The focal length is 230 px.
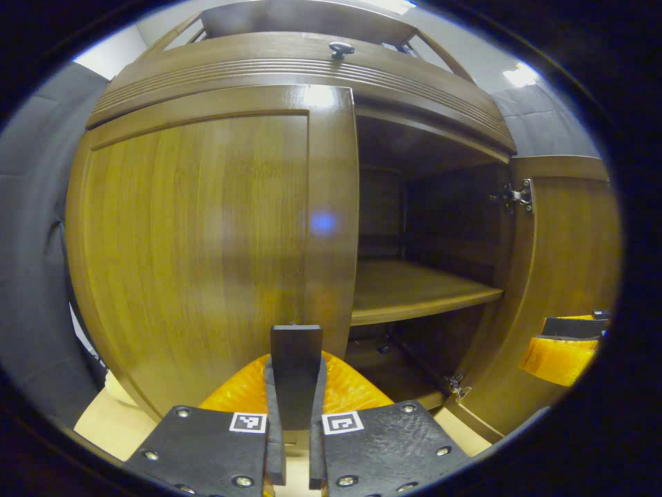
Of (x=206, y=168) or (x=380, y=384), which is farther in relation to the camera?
(x=380, y=384)

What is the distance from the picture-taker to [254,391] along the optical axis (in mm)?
91

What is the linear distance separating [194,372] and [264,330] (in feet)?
0.33

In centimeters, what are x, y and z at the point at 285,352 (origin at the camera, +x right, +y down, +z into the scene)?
(-2.7, 7.6, 12.5)

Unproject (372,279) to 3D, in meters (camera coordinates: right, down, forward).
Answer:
(0.071, 0.058, 0.366)

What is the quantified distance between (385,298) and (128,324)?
0.30 metres

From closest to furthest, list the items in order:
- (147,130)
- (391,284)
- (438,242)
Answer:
(147,130) < (391,284) < (438,242)

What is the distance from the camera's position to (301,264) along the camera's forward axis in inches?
6.41

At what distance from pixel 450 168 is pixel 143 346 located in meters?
0.54

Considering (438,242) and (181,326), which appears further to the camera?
(438,242)

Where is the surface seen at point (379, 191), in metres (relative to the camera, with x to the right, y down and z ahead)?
(0.131, -0.168, 0.553)

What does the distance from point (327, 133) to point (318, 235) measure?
0.09m

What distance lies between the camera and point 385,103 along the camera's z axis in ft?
0.57

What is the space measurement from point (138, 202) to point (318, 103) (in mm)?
177

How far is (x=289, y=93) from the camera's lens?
0.450 feet

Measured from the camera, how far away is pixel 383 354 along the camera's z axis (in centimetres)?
54.7

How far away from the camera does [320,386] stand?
94 mm

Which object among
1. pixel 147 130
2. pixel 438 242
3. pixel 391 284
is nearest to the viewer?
pixel 147 130

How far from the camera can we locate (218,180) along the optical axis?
0.459ft

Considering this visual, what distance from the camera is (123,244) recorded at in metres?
0.12

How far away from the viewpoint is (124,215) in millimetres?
122

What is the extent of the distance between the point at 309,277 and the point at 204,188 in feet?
0.36

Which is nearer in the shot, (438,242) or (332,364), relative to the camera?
(332,364)
